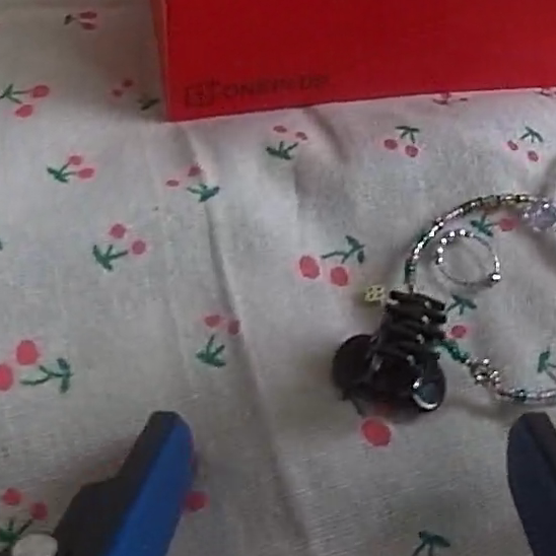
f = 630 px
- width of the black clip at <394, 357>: 2.2 cm
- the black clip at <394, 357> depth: 12.6 cm
